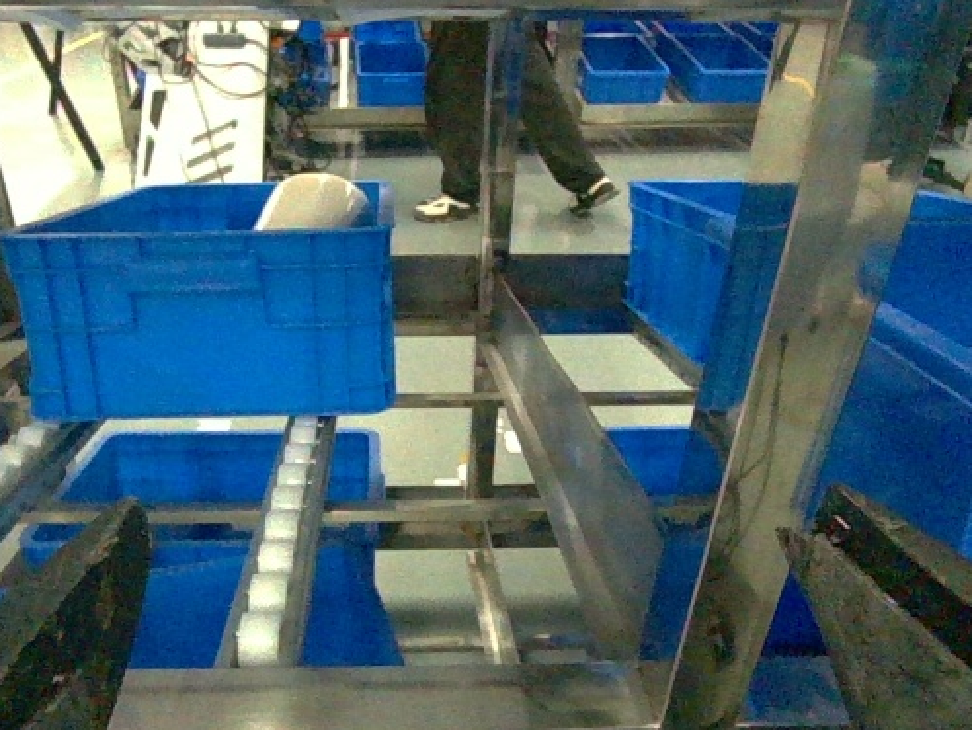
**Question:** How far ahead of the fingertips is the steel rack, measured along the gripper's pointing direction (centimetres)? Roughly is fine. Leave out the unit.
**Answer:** 16

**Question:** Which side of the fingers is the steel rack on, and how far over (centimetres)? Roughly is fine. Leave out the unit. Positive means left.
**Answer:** -11

